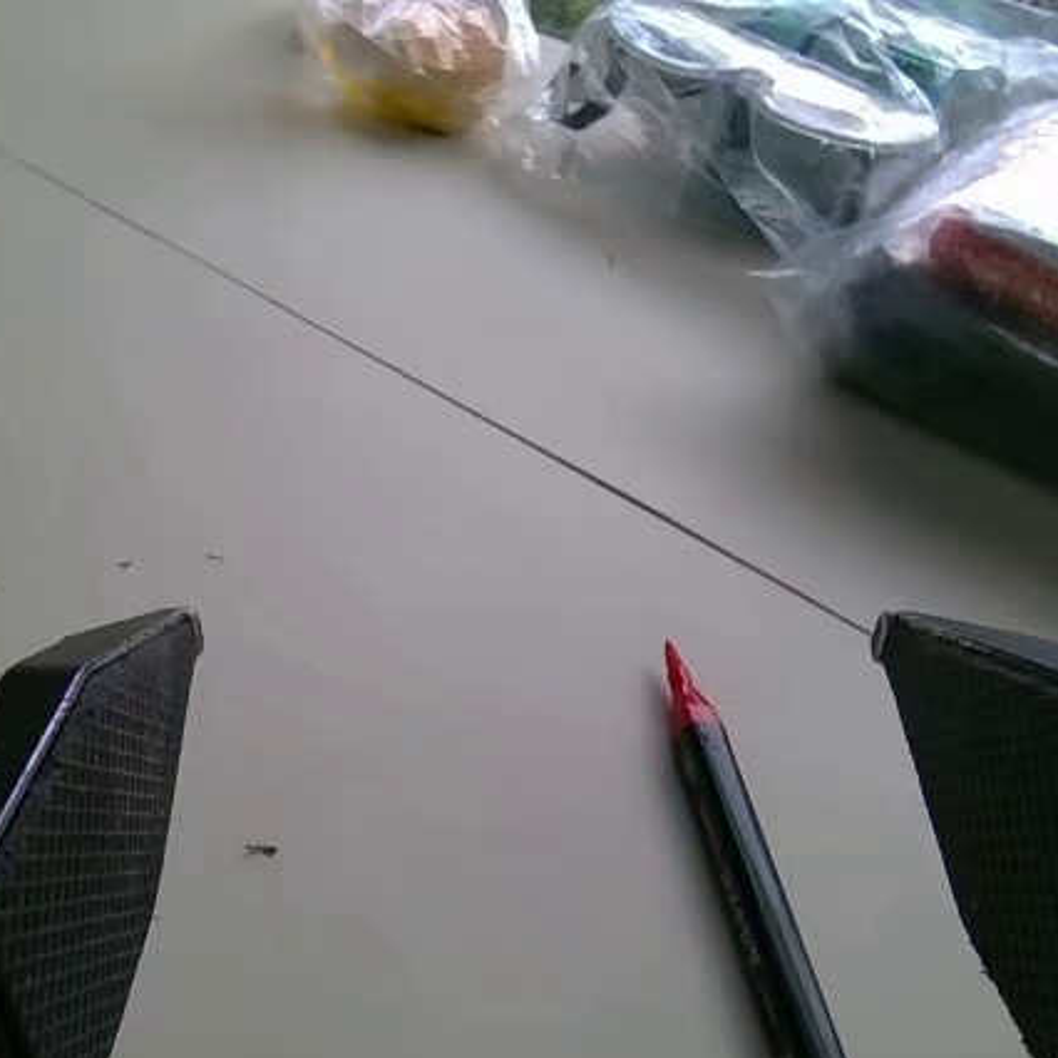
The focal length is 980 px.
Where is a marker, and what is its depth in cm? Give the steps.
Position in the image: (753, 912)
Opposite edges: (731, 931), (790, 912)
Span in pixels = sqrt((790 - 731)**2 + (931 - 912)**2) = 62 px
Physical span ~ 1.1 cm
Distance from the camera = focal length * physical span / span in pixels = 980 * 1.1 / 62 = 17.4 cm
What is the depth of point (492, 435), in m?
0.302
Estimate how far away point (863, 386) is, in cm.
33.1
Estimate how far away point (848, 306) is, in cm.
31.5
